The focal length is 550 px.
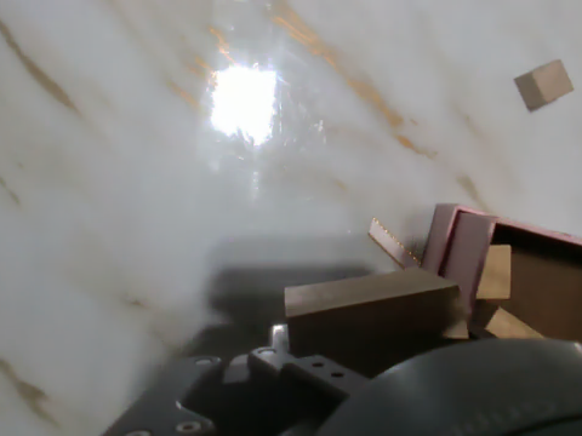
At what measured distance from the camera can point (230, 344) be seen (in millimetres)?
330

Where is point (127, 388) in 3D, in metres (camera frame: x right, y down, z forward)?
(-0.097, 0.102, 0.326)

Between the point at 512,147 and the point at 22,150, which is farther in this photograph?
the point at 512,147

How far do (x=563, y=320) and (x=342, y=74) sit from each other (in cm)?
20.2

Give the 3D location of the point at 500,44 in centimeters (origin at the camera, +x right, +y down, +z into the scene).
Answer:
(12.5, -10.4, 33.2)

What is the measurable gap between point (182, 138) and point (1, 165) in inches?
4.09

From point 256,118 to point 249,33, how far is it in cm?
4.9

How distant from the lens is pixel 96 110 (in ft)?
1.041

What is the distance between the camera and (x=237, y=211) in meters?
0.327

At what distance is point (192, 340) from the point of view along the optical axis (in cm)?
32.8

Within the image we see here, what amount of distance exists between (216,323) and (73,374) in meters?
0.089

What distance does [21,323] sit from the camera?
12.58 inches

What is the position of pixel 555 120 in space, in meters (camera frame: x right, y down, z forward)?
(0.161, -0.059, 0.338)

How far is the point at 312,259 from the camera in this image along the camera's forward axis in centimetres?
33.2

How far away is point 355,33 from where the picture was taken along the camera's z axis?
326mm

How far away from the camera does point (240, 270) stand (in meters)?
0.329

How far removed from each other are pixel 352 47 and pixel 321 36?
0.019 metres

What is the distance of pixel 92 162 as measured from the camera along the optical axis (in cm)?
31.9

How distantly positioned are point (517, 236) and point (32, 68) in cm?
29.9
